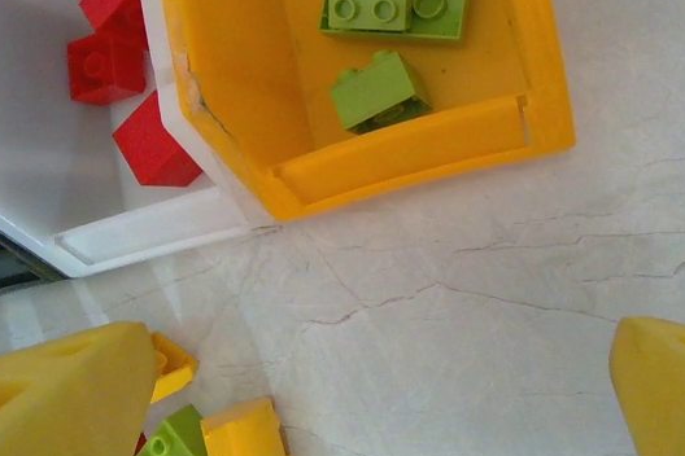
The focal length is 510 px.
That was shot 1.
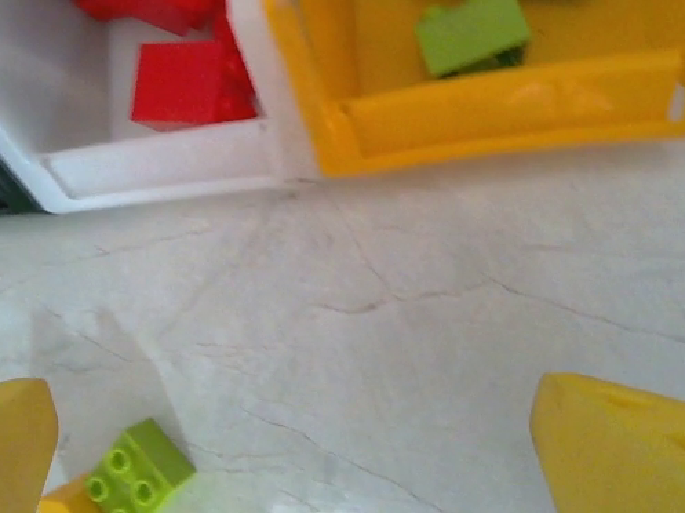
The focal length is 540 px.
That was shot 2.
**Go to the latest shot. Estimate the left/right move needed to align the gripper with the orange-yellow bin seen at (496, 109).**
6.1 centimeters to the right

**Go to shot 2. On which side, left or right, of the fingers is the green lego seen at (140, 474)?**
left

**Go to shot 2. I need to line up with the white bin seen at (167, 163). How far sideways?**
4.5 centimeters to the left

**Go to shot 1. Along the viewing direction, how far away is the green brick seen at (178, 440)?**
23.6 centimeters

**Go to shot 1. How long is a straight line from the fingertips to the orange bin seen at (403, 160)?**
9.8 centimeters

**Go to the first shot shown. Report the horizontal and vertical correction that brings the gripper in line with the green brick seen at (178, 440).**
9.3 centimeters to the left / 15.2 centimeters down

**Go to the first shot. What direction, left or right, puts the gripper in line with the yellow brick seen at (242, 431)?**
left

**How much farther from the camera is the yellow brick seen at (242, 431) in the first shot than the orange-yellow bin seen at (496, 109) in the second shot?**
5.6 centimeters

